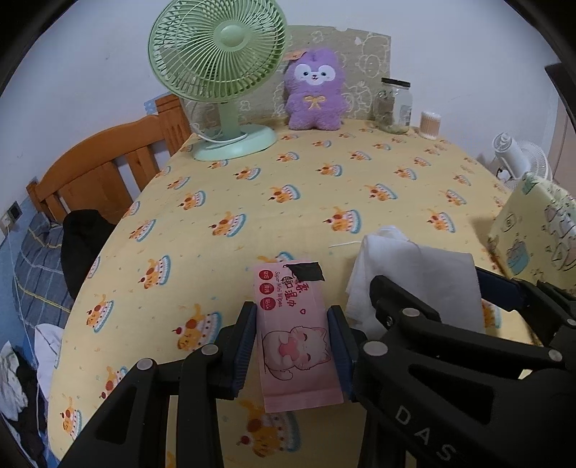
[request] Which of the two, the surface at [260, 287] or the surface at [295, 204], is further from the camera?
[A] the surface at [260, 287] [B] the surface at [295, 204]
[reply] [B] the surface at [295, 204]
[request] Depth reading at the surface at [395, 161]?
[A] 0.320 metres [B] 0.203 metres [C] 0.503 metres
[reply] [A] 0.320 metres
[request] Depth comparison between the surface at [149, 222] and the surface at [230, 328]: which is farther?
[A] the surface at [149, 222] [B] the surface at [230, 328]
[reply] [A] the surface at [149, 222]
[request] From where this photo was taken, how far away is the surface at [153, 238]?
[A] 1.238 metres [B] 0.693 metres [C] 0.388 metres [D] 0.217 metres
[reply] [D] 0.217 metres
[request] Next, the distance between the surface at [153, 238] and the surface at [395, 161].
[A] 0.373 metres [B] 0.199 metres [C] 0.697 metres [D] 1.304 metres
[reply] [A] 0.373 metres
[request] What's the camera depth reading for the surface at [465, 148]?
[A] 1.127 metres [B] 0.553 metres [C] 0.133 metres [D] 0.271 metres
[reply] [B] 0.553 metres
